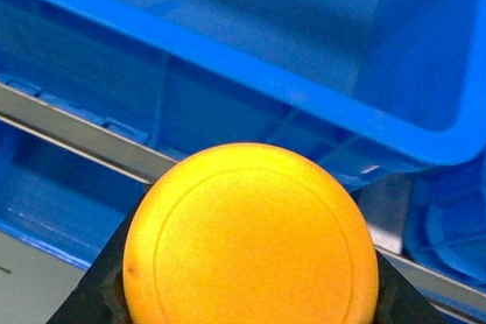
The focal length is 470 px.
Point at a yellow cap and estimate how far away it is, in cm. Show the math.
Location: (252, 262)
Opposite edges: (125, 256), (375, 256)
Apparent size = 375 - 125 = 250 px
True size ≈ 3.8 cm
Distance from the camera = focal length · true size / apparent size = 470 · 3.8 / 250 = 7.1 cm
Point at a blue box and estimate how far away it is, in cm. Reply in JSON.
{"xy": [479, 227], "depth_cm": 27.4}
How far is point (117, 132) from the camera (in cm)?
33.6
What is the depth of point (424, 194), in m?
0.334
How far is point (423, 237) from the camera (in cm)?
32.7
